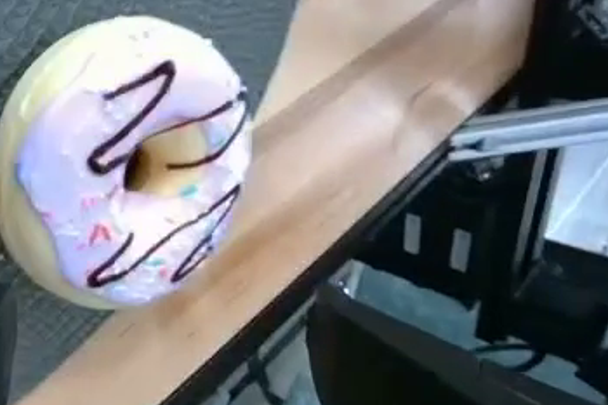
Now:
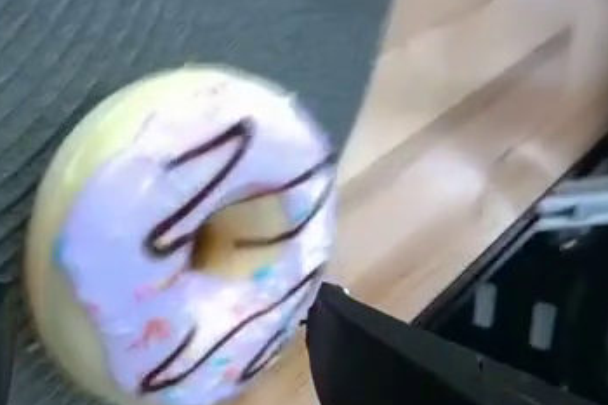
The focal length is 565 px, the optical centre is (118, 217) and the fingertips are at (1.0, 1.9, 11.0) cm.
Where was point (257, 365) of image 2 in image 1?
[188, 267]
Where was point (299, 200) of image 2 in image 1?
[218, 129]
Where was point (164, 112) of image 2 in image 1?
[101, 54]
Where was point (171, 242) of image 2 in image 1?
[110, 161]
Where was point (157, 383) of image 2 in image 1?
[102, 278]
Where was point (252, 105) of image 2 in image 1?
[176, 48]
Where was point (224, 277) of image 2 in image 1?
[157, 192]
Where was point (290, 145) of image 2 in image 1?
[208, 82]
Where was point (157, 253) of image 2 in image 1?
[98, 170]
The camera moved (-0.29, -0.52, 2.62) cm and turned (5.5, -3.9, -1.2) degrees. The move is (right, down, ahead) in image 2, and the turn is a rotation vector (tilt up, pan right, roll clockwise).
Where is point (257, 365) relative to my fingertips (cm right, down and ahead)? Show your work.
Match in image 1: (188, 267)
Lens distortion: small
Corrected for the turn = (188, 267) rotated by (-5.5, 3.9, 1.2) degrees = (227, 325)
Shift in y = 325 − 365 = -40 px
Pixels from centre = 325 − 217 = 108 px
Depth = (focal length × move down − pixels from centre × move ahead) / shift = (565 × (-0.52) − 108 × 2.62) / (-40) = (-293.8 − 282.96) / (-40) = -576.76 / (-40) = 14.4 cm
Right of the camera = (x − centre x) × depth / focal length = (257 − 118) × 14.4 / 565 = 3.5 cm
Down from the camera = (y − centre y) × depth / focal length = (365 − 217) × 14.4 / 565 = 3.8 cm
From the fingertips = (right, down, depth) − fingertips = (3.5, 3.8, 14.4) − (1.0, 1.9, 11.0) = (2.5, 1.9, 3.4) cm
Is that point where the fingertips would close? no
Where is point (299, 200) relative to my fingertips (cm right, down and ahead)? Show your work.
Match in image 1: (218, 129)
Lens distortion: small
Corrected for the turn = (218, 129) rotated by (-5.5, 3.9, 1.2) degrees = (258, 186)
Shift in x = 258 − 299 = -41 px
Pixels from centre = 258 − 118 = 140 px
Depth = (focal length × move right − pixels from centre × move ahead) / shift = (565 × (-0.29) − 140 × 2.62) / (-41) = (-163.85 − 366.8) / (-41) = -530.65 / (-41) = 12.9 cm
Right of the camera = (x − centre x) × depth / focal length = (299 − 118) × 12.9 / 565 = 4.1 cm
Down from the camera = (y − centre y) × depth / focal length = (200 − 217) × 12.9 / 565 = -0.4 cm
From the fingertips = (right, down, depth) − fingertips = (4.1, -0.4, 12.9) − (1.0, 1.9, 11.0) = (3.1, -2.3, 1.9) cm
Is that point where the fingertips would close? no
